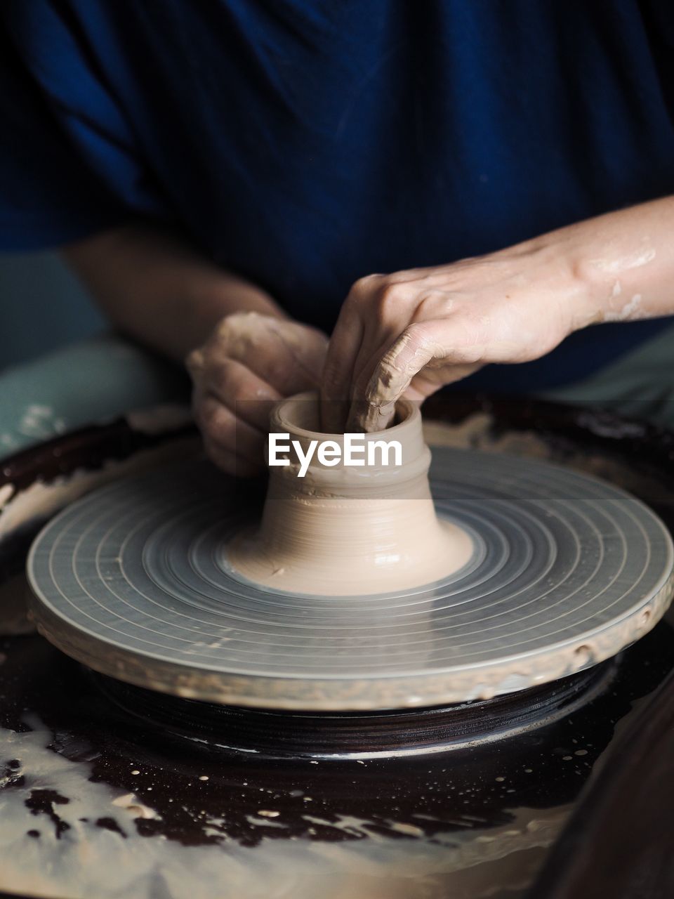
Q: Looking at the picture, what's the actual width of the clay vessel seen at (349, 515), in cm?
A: 10.8
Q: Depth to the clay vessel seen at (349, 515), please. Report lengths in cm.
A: 66.3
